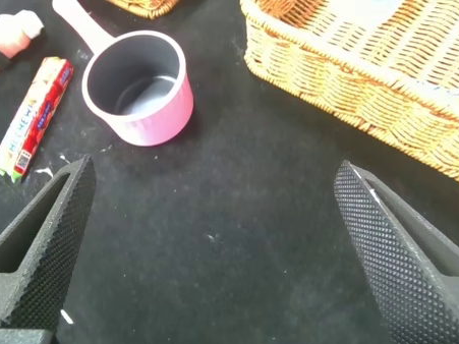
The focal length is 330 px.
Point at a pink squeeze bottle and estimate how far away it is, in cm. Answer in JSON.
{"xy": [12, 31], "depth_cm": 36.2}
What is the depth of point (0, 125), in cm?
35.2
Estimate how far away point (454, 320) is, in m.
0.07
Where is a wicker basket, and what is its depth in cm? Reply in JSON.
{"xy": [406, 91], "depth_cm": 20.0}
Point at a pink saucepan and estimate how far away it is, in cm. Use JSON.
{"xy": [136, 91], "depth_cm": 32.6}
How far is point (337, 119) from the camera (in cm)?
27.3
